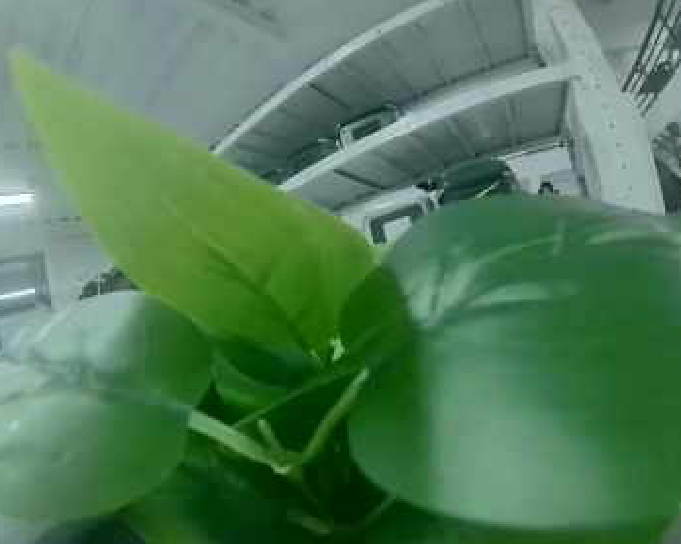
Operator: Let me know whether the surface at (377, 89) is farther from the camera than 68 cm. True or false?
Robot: true
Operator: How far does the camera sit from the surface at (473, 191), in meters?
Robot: 0.983 m
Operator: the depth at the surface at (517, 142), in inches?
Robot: 48.2 in
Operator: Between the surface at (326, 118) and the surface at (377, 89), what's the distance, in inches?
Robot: 12.3 in
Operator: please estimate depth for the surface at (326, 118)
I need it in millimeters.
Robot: 1563 mm
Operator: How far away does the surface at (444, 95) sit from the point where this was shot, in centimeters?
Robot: 148.6 cm
